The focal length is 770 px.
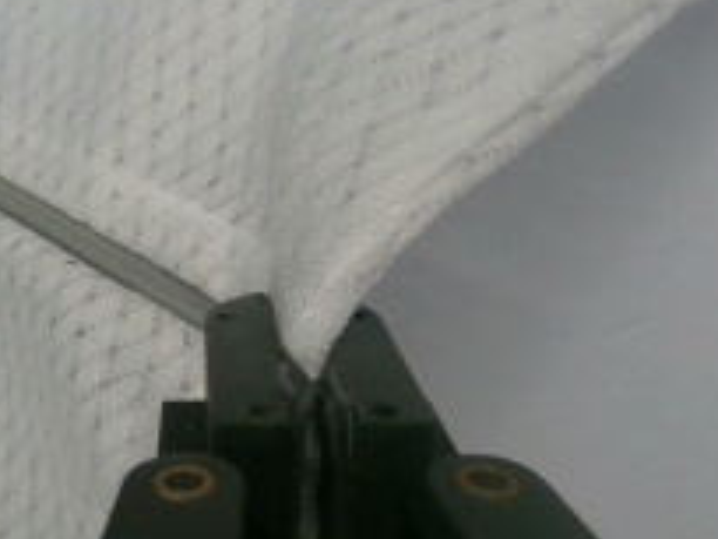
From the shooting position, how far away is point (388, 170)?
10.9 cm

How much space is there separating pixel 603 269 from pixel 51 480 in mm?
116

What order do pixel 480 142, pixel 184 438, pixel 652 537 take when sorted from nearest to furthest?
1. pixel 184 438
2. pixel 480 142
3. pixel 652 537

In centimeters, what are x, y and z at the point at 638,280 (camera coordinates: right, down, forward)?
(5.1, 0.2, 15.4)

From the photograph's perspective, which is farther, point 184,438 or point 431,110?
point 431,110

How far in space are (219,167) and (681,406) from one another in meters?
0.096

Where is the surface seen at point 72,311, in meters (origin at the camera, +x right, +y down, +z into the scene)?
(-0.061, 0.009, 0.156)

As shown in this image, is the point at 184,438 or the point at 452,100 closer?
the point at 184,438

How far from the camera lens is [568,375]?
149 millimetres

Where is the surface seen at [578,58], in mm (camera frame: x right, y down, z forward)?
(28, -27, 107)

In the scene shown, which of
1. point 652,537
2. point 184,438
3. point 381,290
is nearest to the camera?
point 184,438

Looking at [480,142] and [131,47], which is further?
[131,47]

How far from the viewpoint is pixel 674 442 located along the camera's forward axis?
0.141 m

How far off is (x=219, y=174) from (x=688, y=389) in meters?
0.095

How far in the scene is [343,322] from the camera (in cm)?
9.9

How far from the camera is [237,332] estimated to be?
0.099 metres

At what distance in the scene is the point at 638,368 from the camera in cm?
14.7

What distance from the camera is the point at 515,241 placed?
6.38 inches

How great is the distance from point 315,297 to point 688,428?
78mm

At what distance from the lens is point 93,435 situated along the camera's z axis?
0.140 m

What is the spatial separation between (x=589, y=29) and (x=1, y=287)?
0.130 metres

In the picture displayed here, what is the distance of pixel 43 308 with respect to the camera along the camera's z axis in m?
0.159

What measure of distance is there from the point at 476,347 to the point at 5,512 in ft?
0.333
